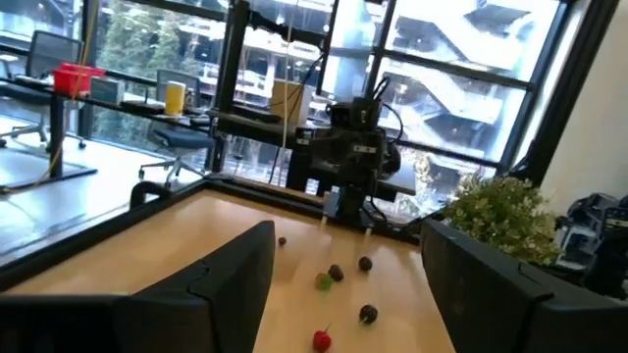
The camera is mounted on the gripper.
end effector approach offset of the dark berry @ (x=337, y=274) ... 34.5 centimeters
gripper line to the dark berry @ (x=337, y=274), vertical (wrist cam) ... 27.1 centimeters down
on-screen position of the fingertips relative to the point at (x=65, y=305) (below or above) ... above
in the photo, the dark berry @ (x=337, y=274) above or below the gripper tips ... below
